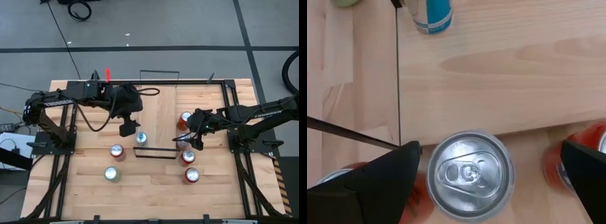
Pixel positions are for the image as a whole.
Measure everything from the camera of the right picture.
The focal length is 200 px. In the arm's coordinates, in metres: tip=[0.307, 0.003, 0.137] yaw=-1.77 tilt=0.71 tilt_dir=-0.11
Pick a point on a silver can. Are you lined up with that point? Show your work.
Silver can: pixel (469, 174)
Where the gripper would land if it went straight down: (492, 155)
Gap right in the picture ≈ -0.015 m
Gap up in the picture ≈ -0.013 m
Picture right, in the arm's axes = (cos(yaw), sin(yaw)) = (cos(-1.77), sin(-1.77)) = (-0.198, -0.980)
Picture up, in the arm's axes = (-sin(yaw), cos(yaw)) = (0.980, -0.198)
Move = gap right · picture right + gap up · picture up = -0.015 · (-0.198, -0.980) + (-0.013) · (0.980, -0.198) = (-0.010, 0.017) m
Goal = tip + move = (0.307, 0.003) + (-0.010, 0.017) = (0.297, 0.020) m
Distance to move = √((-0.010)² + 0.017²) = 0.01972 m
Lined up (within 0.02 m)? 0.01972 < 0.02, so yes
